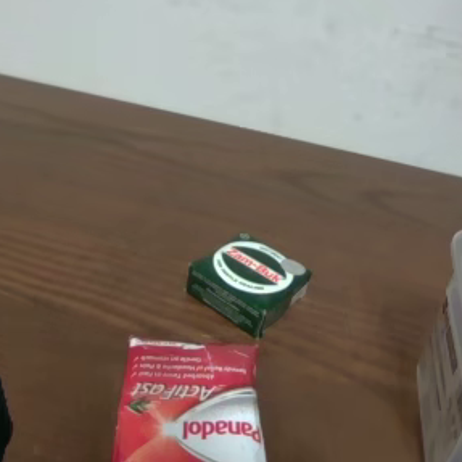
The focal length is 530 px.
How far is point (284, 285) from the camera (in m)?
0.35
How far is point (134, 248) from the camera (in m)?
0.40
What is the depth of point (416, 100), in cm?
57.3
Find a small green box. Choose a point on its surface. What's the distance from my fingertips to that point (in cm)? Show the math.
Where the fingertips would meet: pixel (239, 397), depth ~ 9.5 cm
Small green box: pixel (245, 280), depth ~ 34.3 cm
Ahead = object depth - fingertip depth = 34.3 - 9.5 = 24.8 cm
Right of the fingertips ~ 0.2 cm
Down from the fingertips ~ 1.1 cm
Total distance = sqrt(ahead**2 + right**2 + down**2) = sqrt(24.8**2 + 0.2**2 + 1.1**2) = 24.8 cm
